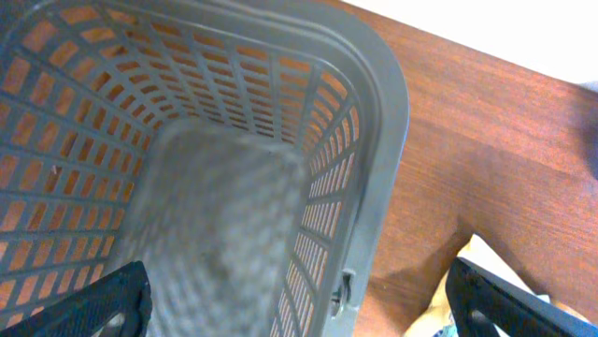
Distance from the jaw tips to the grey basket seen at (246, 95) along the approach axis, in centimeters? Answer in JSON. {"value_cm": 24.2}
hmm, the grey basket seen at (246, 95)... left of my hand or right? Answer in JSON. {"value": "left"}
